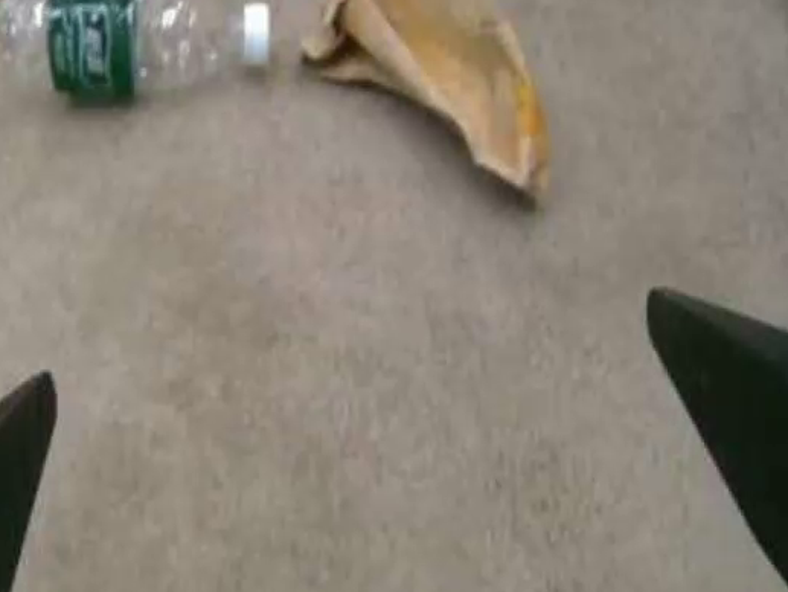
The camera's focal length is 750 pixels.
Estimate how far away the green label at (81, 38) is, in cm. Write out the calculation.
Actual span ≈ 5.1 cm
Edge pixels: (49, 38), (133, 38)
Apparent span = 133 - 49 = 84 px
Depth = focal length · actual span / apparent span = 750 · 5.1 / 84 = 45.5 cm
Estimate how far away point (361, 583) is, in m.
0.311
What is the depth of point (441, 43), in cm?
44.8
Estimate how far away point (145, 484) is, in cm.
34.2
